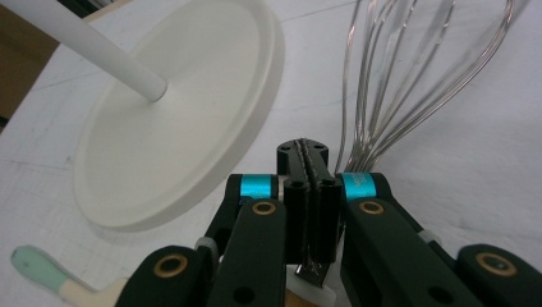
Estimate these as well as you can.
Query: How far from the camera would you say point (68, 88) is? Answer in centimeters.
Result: 37.3 cm.
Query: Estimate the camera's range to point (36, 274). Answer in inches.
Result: 8.0 in.
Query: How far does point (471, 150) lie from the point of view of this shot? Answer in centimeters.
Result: 9.7 cm.
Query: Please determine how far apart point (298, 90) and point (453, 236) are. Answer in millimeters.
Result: 101 mm.
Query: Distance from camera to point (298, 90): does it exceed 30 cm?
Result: No.
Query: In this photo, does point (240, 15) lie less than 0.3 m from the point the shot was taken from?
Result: Yes.
